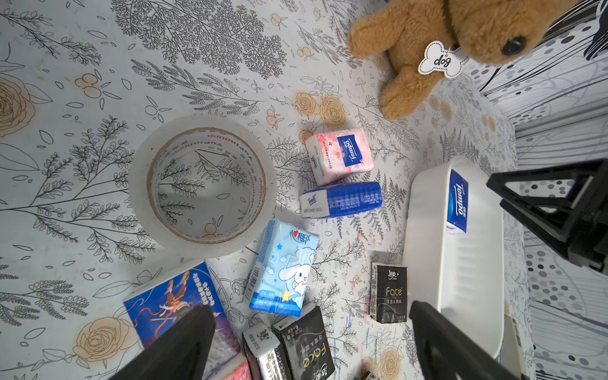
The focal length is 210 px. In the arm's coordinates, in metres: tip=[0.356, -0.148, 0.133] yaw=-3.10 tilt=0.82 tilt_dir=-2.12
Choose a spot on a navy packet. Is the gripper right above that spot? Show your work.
Navy packet: at (342, 199)
Spot straight below the gripper: (240, 271)
Error right in the image ≈ 0.080 m
Error up in the image ≈ 0.062 m
Image right, in the arm's axes = (cos(yaw), sin(yaw)) = (cos(-3.10), sin(-3.10)) = (-0.999, -0.042)
Image up, in the arm's axes = (-sin(yaw), cos(yaw)) = (0.042, -0.999)
Move = error right · image right + error up · image up = 0.080 · (-0.999, -0.042) + 0.062 · (0.042, -0.999) = (-0.077, -0.065) m
New position = tip + move = (0.356, -0.148) + (-0.077, -0.065) = (0.279, -0.213) m
Distance to move = √((-0.077)² + (-0.065)²) = 0.101 m
Lined up (within 0.02 m)? 0.101 ≥ 0.02, so no
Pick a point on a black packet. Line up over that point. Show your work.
Black packet: at (390, 292)
Spot straight below the gripper: (240, 271)
Error right in the image ≈ 0.172 m
Error up in the image ≈ -0.034 m
Image right, in the arm's axes = (cos(yaw), sin(yaw)) = (cos(-3.10), sin(-3.10)) = (-0.999, -0.042)
Image up, in the arm's axes = (-sin(yaw), cos(yaw)) = (0.042, -0.999)
Move = error right · image right + error up · image up = 0.172 · (-0.999, -0.042) + (-0.034) · (0.042, -0.999) = (-0.173, 0.027) m
New position = tip + move = (0.356, -0.148) + (-0.173, 0.027) = (0.183, -0.121) m
Distance to move = √((-0.173)² + 0.027²) = 0.175 m
Lined up before moving (within 0.02 m)? 0.175 ≥ 0.02, so no
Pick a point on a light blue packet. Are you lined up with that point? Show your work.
Light blue packet: at (282, 267)
Spot straight below the gripper: (240, 271)
Error right in the image ≈ 0.029 m
Error up in the image ≈ 0.005 m
Image right, in the arm's axes = (cos(yaw), sin(yaw)) = (cos(-3.10), sin(-3.10)) = (-0.999, -0.042)
Image up, in the arm's axes = (-sin(yaw), cos(yaw)) = (0.042, -0.999)
Move = error right · image right + error up · image up = 0.029 · (-0.999, -0.042) + 0.005 · (0.042, -0.999) = (-0.029, -0.006) m
New position = tip + move = (0.356, -0.148) + (-0.029, -0.006) = (0.327, -0.154) m
Distance to move = √((-0.029)² + (-0.006)²) = 0.030 m
Lined up (within 0.02 m)? 0.030 ≥ 0.02, so no
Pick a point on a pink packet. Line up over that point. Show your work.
Pink packet: at (339, 156)
Spot straight below the gripper: (240, 271)
Error right in the image ≈ 0.095 m
Error up in the image ≈ 0.110 m
Image right, in the arm's axes = (cos(yaw), sin(yaw)) = (cos(-3.10), sin(-3.10)) = (-0.999, -0.042)
Image up, in the arm's axes = (-sin(yaw), cos(yaw)) = (0.042, -0.999)
Move = error right · image right + error up · image up = 0.095 · (-0.999, -0.042) + 0.110 · (0.042, -0.999) = (-0.090, -0.114) m
New position = tip + move = (0.356, -0.148) + (-0.090, -0.114) = (0.266, -0.262) m
Distance to move = √((-0.090)² + (-0.114)²) = 0.145 m
Lined up before moving (within 0.02 m)? 0.145 ≥ 0.02, so no
